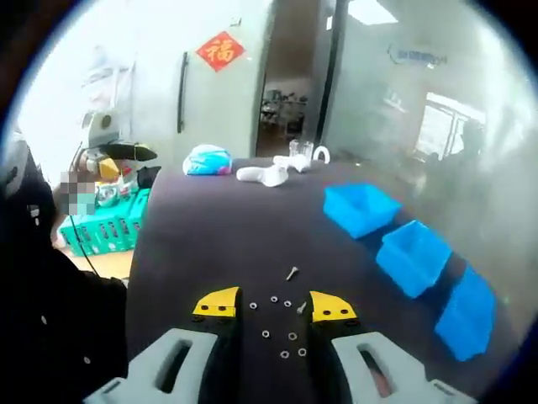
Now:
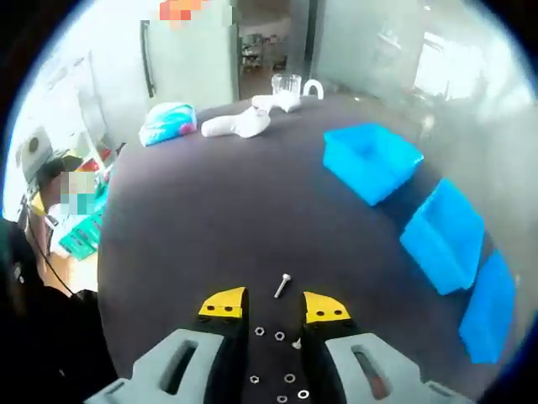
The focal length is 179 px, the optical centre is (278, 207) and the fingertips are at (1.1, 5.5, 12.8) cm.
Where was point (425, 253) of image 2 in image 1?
[396, 268]
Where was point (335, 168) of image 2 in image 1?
[331, 213]
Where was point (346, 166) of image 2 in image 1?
[340, 211]
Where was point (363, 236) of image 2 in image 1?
[348, 256]
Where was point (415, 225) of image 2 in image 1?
[385, 246]
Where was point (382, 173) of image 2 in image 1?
[366, 217]
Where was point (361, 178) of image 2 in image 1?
[349, 220]
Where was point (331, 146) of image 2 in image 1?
[330, 198]
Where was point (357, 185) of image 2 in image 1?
[346, 225]
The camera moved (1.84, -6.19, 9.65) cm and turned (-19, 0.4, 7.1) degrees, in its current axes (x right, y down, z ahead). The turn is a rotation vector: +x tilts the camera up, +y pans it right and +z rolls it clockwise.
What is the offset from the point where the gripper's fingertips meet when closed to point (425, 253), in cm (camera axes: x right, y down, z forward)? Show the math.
In image 1: (396, 268)
Lens distortion: large, but it has little effect on this depth
Without the rotation = (396, 268) rotated by (19, -0.4, -7.1) degrees = (392, 192)
Disparity in y = 192 - 253 = -61 px
Pixels from centre = 192 - 207 = -15 px
Depth = (focal length * move down - pixels from centre * move ahead) / disparity = (179 * (-6.19) - (-15) * 9.65) / (-61) = (-1108.01 - (-144.75)) / (-61) = -963.26 / (-61) = 15.8 cm
Right of the camera ≈ 18.1 cm
Down from the camera ≈ 5.7 cm
From the fingertips = (right, down, depth) - fingertips = (18.1, 5.7, 15.8) - (1.1, 5.5, 12.8) = (17.0, 0.2, 3.0) cm
Between the fingers? no
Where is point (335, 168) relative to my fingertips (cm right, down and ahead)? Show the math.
In image 1: (331, 213)
Lens distortion: too large to triangulate
Estimated depth ≈ 25.3 cm
Right of the camera ≈ 8.5 cm
Down from the camera ≈ -5.8 cm
From the fingertips = (right, down, depth) - fingertips = (8.5, -5.8, 25.3) - (1.1, 5.5, 12.8) = (7.4, -11.3, 12.5) cm
Between the fingers? no
